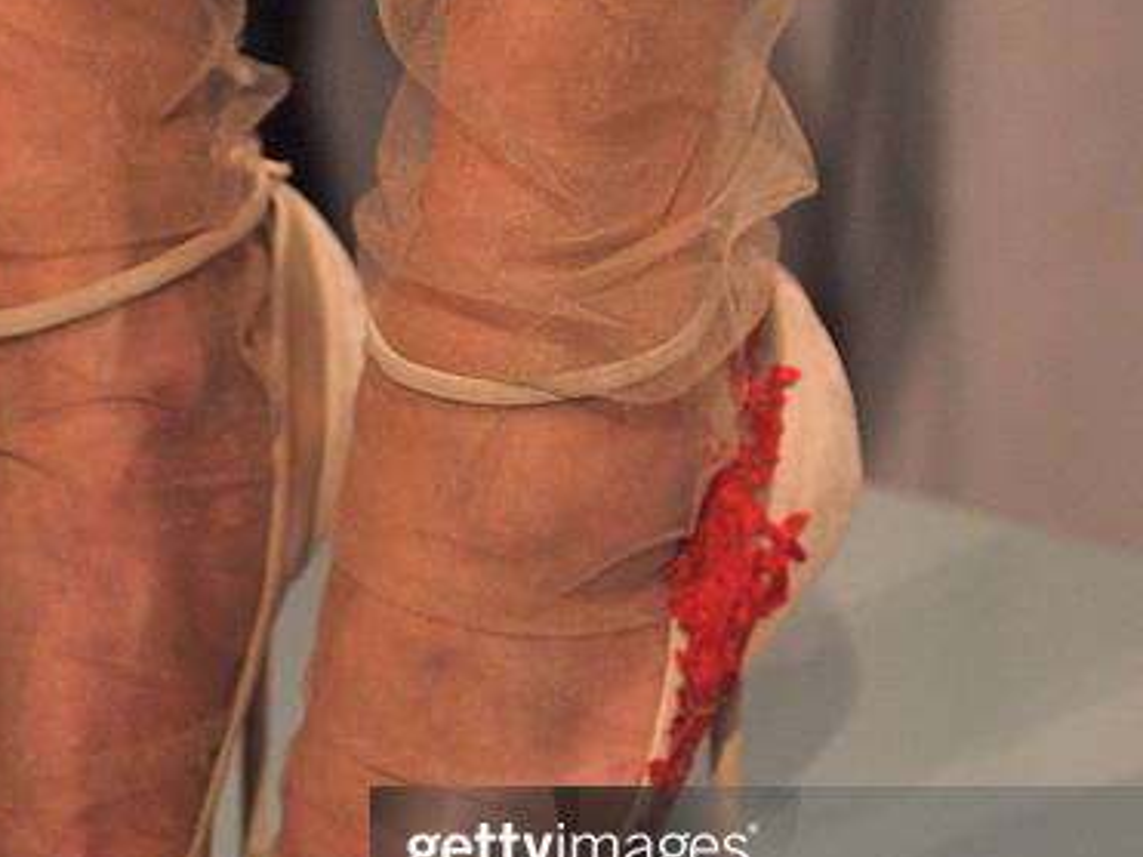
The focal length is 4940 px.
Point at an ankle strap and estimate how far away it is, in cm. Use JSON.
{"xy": [528, 389], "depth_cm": 106.4}
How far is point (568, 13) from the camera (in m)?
1.026
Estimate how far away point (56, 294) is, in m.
1.117
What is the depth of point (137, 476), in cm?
113.0
